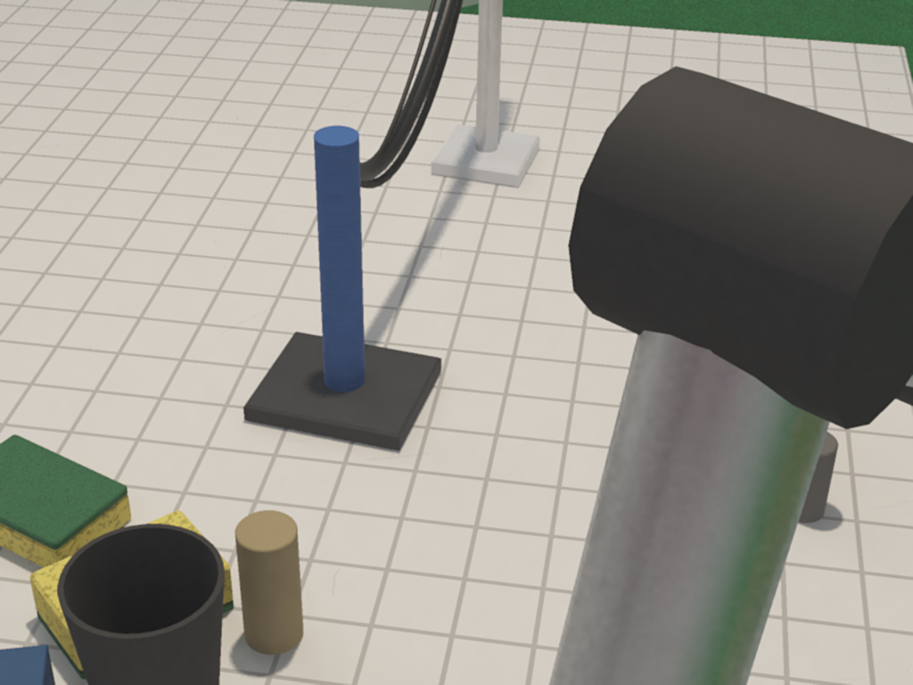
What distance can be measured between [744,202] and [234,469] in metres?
0.63

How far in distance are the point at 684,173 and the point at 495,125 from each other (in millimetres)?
909

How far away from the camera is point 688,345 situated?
430 mm

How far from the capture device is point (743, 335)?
411 mm

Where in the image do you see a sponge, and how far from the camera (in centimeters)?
(53,502), 90.3 centimeters

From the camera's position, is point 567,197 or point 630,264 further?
point 567,197

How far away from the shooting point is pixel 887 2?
13.311 feet

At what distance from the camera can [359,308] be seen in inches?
39.03

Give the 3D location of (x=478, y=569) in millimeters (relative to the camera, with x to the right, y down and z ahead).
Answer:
(13, 139, 900)

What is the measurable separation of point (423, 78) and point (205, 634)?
1.673ft

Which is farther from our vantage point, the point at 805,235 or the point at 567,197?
the point at 567,197

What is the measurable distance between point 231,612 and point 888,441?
0.46 meters

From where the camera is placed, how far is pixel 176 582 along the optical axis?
77.2cm

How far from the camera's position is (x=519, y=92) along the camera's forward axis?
146.5 centimetres

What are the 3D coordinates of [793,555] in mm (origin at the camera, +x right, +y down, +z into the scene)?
(209, 132, 914)

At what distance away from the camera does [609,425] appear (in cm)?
102.0

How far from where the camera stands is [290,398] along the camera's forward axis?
39.98 inches

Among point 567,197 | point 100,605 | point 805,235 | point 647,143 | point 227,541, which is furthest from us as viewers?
point 567,197
